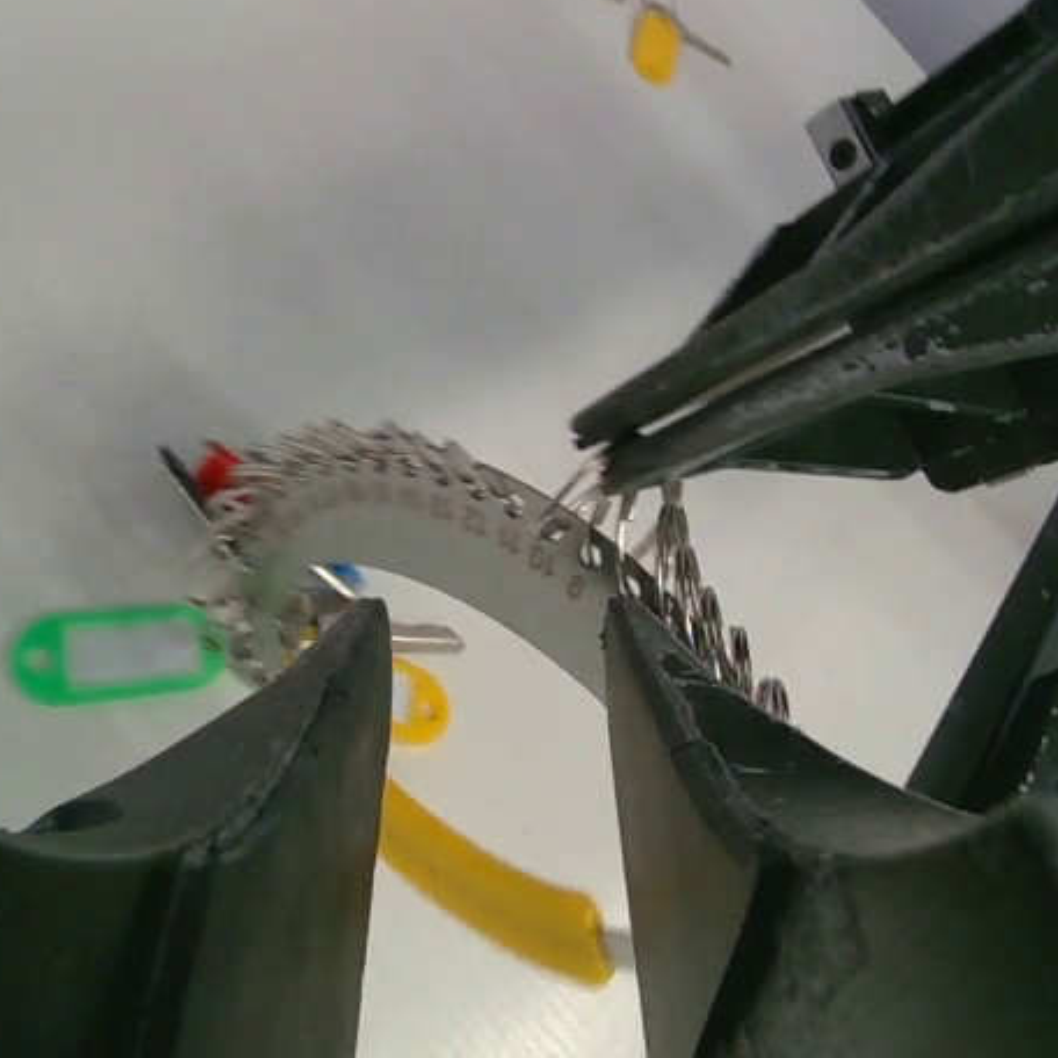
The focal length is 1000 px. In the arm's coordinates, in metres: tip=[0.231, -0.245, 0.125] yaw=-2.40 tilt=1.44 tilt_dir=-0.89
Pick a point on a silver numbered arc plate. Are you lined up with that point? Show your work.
Silver numbered arc plate: pixel (377, 499)
Where the gripper would land if it went straight down: (270, 807)
Error right in the picture ≈ -0.015 m (measured parallel to the ground, though from here the point appears right of the landing spot)
Error up in the picture ≈ 0.025 m
Picture right, in the arm's axes = (cos(yaw), sin(yaw)) = (cos(-2.40), sin(-2.40)) = (-0.737, -0.675)
Picture up, in the arm's axes = (-sin(yaw), cos(yaw)) = (0.675, -0.737)
Move = error right × picture right + error up × picture up = -0.015 × (-0.737, -0.675) + 0.025 × (0.675, -0.737) = (0.028, -0.008) m
Target = tip + move = (0.231, -0.245) + (0.028, -0.008) = (0.259, -0.253) m
Distance to move = √(0.028² + (-0.008)²) = 0.029 m
Lined up (within 0.02 m)? 0.029 ≥ 0.02, so no
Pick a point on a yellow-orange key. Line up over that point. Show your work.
Yellow-orange key: pixel (664, 31)
Where the gripper would land if it went straight down: (270, 807)
Error right in the picture ≈ 0.147 m
Error up in the picture ≈ 0.397 m
Picture right, in the arm's axes = (cos(yaw), sin(yaw)) = (cos(-2.40), sin(-2.40)) = (-0.737, -0.675)
Picture up, in the arm's axes = (-sin(yaw), cos(yaw)) = (0.675, -0.737)
Move = error right × picture right + error up × picture up = 0.147 × (-0.737, -0.675) + 0.397 × (0.675, -0.737) = (0.160, -0.392) m
Target = tip + move = (0.231, -0.245) + (0.160, -0.392) = (0.391, -0.637) m
Distance to move = √(0.160² + (-0.392)²) = 0.423 m
Lined up to begin with (within 0.02 m)? 0.423 ≥ 0.02, so no
